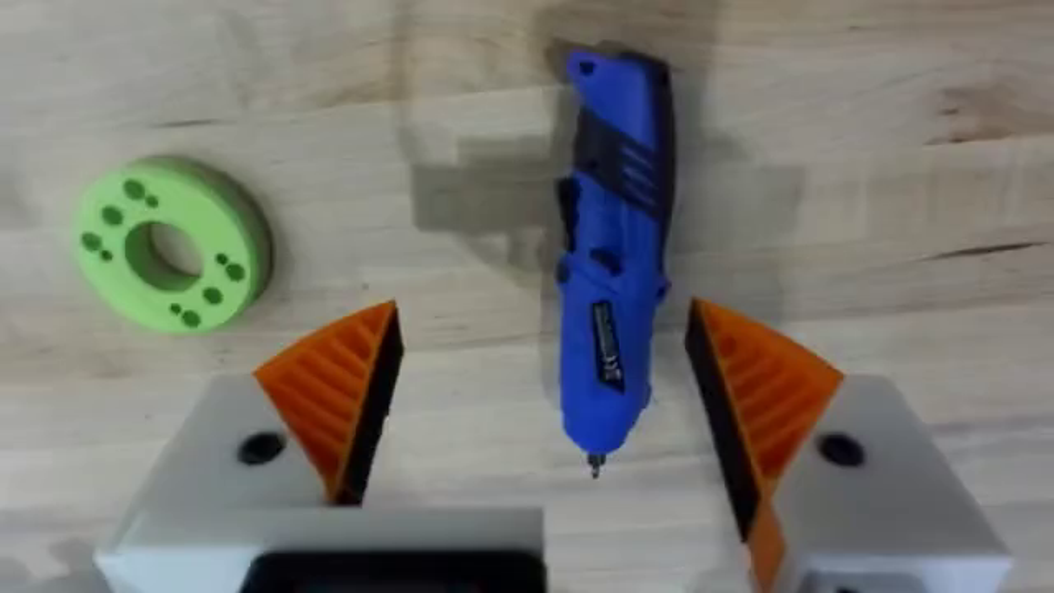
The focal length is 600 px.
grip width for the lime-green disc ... 9.0 cm
